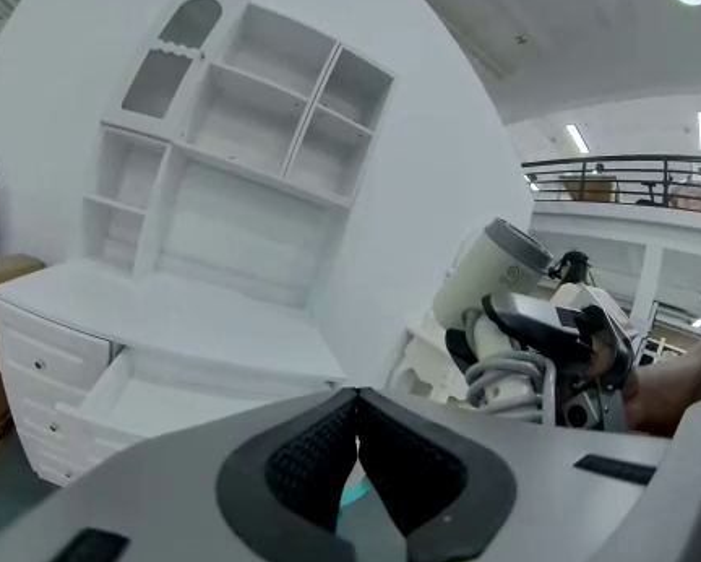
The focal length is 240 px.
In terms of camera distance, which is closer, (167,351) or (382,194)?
(167,351)

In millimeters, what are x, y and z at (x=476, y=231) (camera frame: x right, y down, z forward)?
(889, -345, 1593)

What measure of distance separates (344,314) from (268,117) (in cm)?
104.0

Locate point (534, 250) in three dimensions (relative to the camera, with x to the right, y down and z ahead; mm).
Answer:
(154, -24, 175)

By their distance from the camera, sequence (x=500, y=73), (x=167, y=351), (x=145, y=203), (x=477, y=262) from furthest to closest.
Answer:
(x=500, y=73), (x=145, y=203), (x=167, y=351), (x=477, y=262)

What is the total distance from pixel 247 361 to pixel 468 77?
2052mm

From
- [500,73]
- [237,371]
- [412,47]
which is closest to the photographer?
[237,371]

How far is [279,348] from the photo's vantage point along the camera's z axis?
2.364 ft

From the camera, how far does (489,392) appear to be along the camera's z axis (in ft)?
0.45

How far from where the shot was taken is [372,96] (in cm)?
102.9

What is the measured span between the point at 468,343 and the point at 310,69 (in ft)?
4.38

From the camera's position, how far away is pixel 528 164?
160.37 inches

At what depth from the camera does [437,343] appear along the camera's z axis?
1.34 meters

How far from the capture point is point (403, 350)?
1.57 metres

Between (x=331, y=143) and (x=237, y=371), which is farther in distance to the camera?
(x=331, y=143)

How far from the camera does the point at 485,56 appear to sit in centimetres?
342.3

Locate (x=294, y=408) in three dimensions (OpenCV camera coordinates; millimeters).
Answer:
(-21, 49, 88)

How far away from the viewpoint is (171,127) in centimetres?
62.2

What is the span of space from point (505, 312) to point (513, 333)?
1.7 centimetres

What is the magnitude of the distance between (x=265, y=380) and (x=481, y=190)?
1.72 metres

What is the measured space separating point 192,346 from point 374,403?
24.08 inches

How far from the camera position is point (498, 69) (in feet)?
11.88

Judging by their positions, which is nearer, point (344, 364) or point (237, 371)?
point (237, 371)
